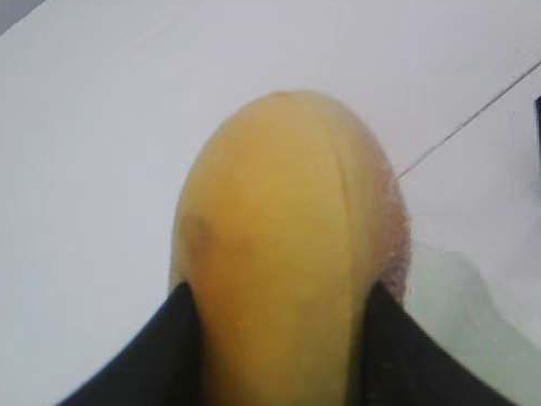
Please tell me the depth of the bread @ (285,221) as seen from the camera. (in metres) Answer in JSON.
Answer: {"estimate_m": 0.092}
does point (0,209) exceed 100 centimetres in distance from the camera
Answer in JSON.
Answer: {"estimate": false}
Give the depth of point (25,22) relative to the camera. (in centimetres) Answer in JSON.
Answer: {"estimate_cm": 78.3}
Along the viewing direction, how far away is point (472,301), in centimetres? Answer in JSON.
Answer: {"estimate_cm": 33.5}
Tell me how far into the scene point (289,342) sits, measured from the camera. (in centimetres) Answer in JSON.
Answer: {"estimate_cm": 9.2}
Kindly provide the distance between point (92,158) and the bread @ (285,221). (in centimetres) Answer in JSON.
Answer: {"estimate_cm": 50.9}
